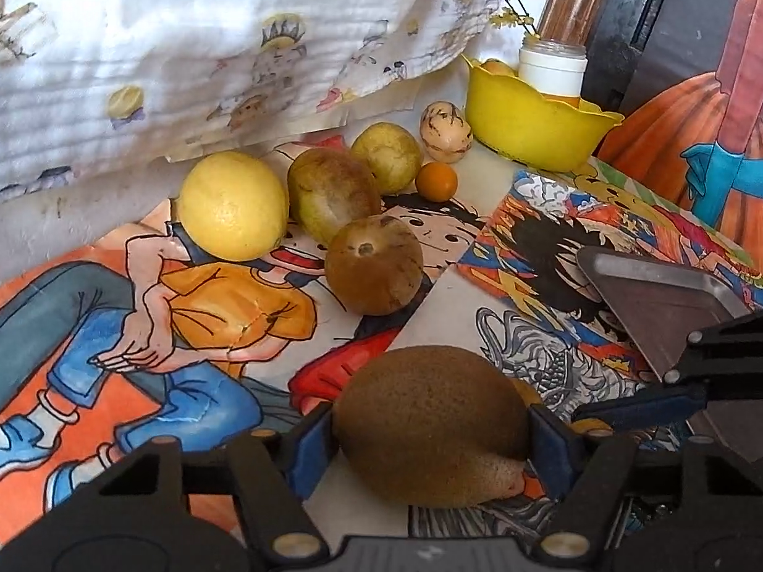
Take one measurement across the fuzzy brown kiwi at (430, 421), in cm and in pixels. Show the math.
True size ≈ 5.2 cm
Opposite edges: (430, 345), (430, 507)
Size in the image = 507 − 345 = 162 px
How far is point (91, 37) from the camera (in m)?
0.09
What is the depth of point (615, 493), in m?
0.07
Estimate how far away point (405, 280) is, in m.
0.21
